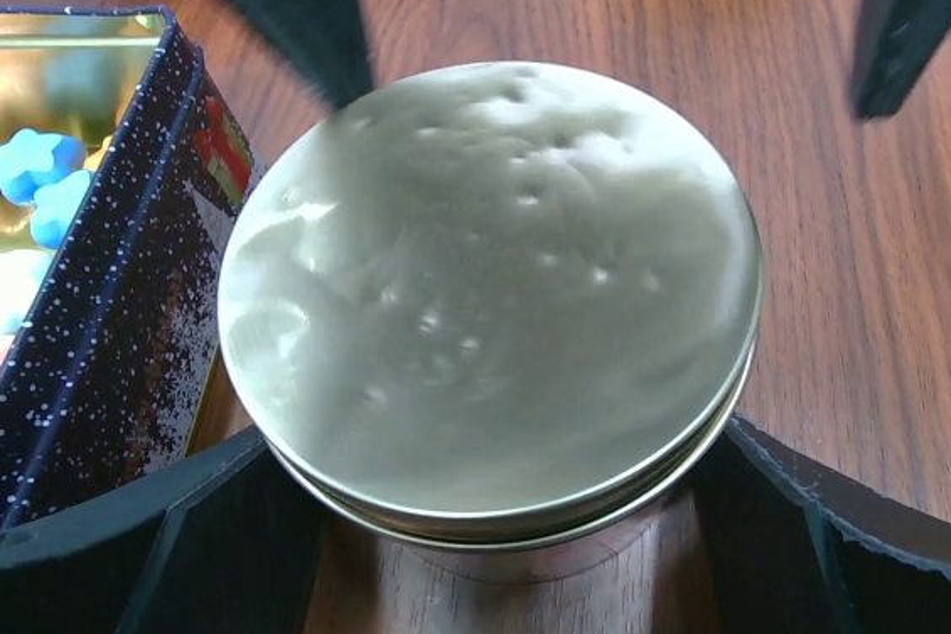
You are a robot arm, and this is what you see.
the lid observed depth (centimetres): 9.5
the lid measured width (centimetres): 7.9
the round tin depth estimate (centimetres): 9.0
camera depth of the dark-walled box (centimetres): 12.5
